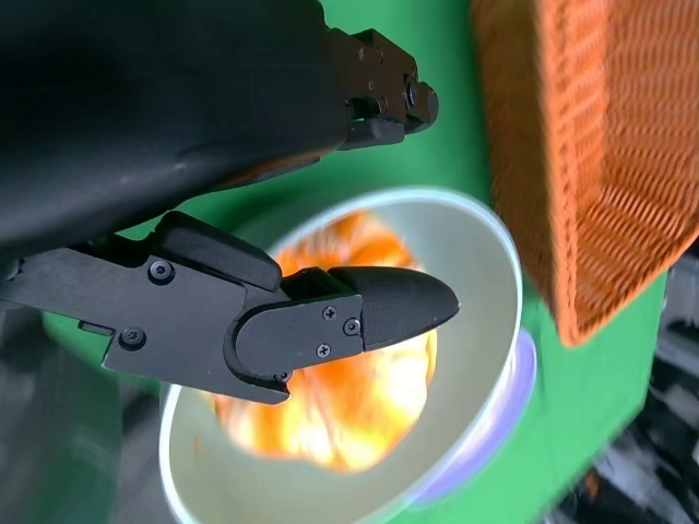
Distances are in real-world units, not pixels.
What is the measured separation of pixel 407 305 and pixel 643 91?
0.31 meters

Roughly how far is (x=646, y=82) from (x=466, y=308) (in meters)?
0.23

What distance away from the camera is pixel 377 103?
13.4cm

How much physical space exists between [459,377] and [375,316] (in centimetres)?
16.4

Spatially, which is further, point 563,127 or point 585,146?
point 585,146

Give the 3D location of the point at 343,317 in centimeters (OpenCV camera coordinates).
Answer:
(-0.4, 1.6, 12.3)

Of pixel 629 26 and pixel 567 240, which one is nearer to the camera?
pixel 567 240

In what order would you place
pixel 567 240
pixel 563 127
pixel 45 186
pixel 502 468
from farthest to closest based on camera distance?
pixel 502 468
pixel 567 240
pixel 563 127
pixel 45 186

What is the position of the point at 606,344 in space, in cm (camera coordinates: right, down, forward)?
(31.8, 10.4, 54.1)

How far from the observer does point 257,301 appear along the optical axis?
11.2cm

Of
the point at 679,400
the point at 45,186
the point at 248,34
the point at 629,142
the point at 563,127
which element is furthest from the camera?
the point at 679,400

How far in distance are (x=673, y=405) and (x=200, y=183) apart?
1815 mm

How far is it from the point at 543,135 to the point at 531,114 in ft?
0.09

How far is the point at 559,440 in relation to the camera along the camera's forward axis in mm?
600

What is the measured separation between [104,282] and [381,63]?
0.10 metres

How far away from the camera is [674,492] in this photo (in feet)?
6.37

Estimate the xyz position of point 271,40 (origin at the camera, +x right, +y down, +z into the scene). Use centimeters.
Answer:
(-1.7, -4.4, 8.5)

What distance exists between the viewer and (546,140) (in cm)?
21.7

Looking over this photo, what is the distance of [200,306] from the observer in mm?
102

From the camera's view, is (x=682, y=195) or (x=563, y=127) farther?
(x=682, y=195)

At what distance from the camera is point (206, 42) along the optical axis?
75 millimetres

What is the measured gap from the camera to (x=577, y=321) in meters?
0.32

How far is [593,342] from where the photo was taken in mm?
518
